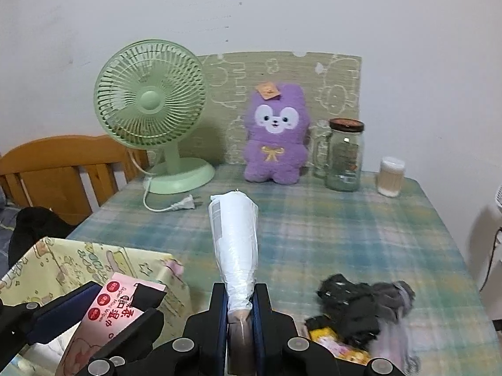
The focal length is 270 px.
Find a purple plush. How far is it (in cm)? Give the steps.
Pixel: (278, 123)
Edge pixels: (248, 131), (305, 135)
Apparent size = sqrt((305 - 248)**2 + (135 - 131)**2) = 57 px
Actual size ~ 12.0 cm
Depth = focal length * actual size / apparent size = 270 * 12.0 / 57 = 56.8 cm
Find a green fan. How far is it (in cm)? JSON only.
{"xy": [151, 89], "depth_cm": 41.0}
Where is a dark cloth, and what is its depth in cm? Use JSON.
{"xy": [36, 223], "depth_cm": 71.3}
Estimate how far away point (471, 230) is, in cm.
59.6
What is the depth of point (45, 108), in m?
0.692
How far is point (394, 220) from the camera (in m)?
0.427
